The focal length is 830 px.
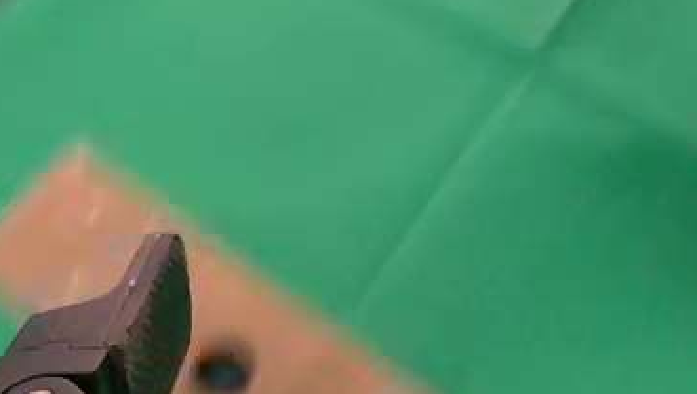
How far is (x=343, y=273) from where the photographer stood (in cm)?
52.3

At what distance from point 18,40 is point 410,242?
0.956 ft

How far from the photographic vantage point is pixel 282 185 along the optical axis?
1.779ft

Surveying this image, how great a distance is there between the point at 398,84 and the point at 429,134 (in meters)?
0.043

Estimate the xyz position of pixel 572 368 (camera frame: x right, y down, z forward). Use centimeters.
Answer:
(14.2, 10.9, 51.4)

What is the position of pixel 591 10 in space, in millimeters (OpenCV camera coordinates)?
(186, -143, 626)

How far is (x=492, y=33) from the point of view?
0.609m

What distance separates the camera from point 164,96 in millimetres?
558

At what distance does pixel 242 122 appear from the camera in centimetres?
55.7

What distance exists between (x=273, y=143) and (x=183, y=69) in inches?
3.16

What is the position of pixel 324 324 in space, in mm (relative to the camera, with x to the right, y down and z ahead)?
(-14, 78, 507)

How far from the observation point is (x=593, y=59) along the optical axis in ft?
1.993

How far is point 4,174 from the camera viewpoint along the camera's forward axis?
52.6 cm

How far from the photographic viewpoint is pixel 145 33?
0.574 m

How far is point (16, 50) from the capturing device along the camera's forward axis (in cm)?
56.0

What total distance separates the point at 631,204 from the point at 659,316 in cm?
8.0

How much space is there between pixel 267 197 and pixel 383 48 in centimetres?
14.1

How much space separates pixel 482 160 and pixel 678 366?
186mm
